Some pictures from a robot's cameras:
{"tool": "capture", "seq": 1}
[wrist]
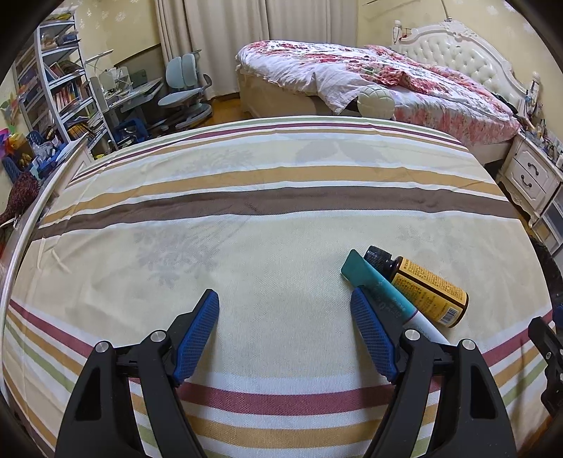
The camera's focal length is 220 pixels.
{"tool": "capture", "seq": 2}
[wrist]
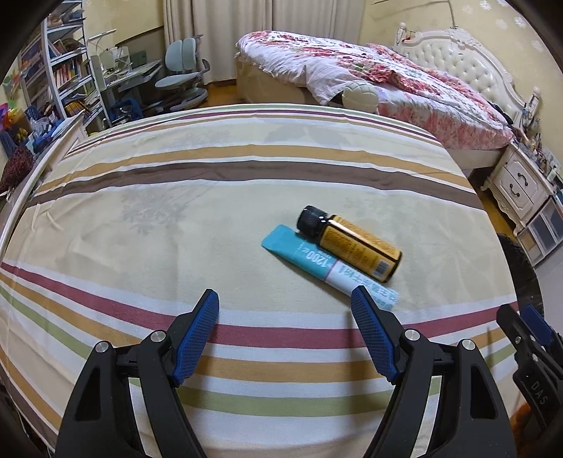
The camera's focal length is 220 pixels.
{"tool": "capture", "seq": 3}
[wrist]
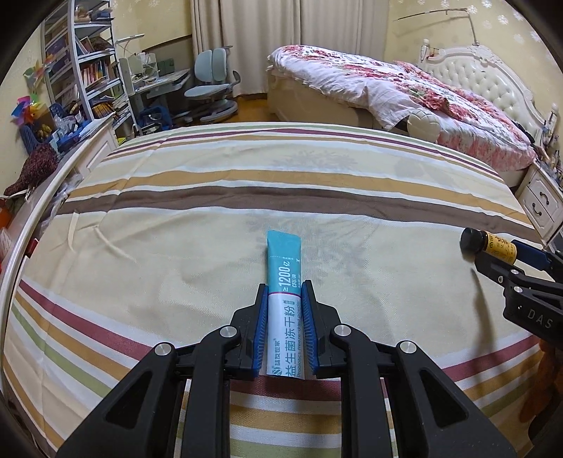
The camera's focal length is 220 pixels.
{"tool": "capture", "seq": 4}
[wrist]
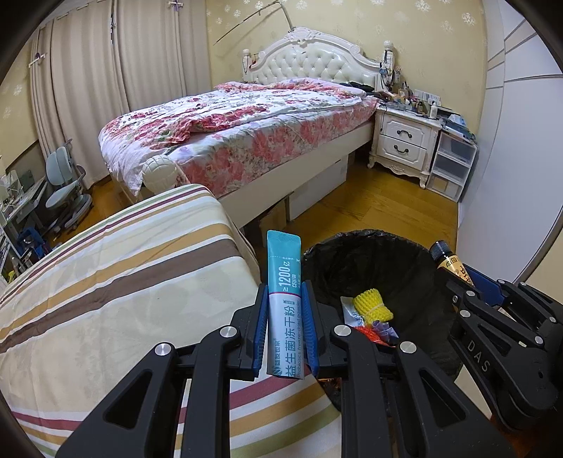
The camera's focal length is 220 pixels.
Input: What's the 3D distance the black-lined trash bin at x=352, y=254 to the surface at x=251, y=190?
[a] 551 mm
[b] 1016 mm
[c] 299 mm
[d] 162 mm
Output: [a] 551 mm
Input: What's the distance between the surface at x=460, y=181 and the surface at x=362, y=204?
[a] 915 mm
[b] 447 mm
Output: [a] 915 mm
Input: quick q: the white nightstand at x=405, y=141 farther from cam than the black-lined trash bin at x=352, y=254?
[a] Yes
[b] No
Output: [a] Yes
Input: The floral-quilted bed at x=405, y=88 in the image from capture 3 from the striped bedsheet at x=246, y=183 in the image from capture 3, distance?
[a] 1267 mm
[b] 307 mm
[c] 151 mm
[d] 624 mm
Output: [d] 624 mm
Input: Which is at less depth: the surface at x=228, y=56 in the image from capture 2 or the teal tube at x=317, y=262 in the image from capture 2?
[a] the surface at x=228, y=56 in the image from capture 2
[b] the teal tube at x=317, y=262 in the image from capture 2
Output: [b] the teal tube at x=317, y=262 in the image from capture 2
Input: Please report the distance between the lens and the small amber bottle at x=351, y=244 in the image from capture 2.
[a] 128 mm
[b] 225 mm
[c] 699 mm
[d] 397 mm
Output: [a] 128 mm
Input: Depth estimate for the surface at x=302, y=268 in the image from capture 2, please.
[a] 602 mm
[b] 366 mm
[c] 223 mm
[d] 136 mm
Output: [d] 136 mm
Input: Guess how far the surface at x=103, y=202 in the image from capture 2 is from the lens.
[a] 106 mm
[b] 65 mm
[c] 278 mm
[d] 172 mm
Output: [d] 172 mm
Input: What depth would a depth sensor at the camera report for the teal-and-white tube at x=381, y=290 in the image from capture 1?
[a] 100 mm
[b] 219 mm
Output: [a] 100 mm
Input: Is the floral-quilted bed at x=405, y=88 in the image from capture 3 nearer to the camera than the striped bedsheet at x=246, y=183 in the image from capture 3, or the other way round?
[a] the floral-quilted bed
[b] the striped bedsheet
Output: [b] the striped bedsheet
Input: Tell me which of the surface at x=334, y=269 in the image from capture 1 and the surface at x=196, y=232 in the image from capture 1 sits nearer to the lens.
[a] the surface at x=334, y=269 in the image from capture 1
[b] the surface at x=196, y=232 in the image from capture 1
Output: [a] the surface at x=334, y=269 in the image from capture 1
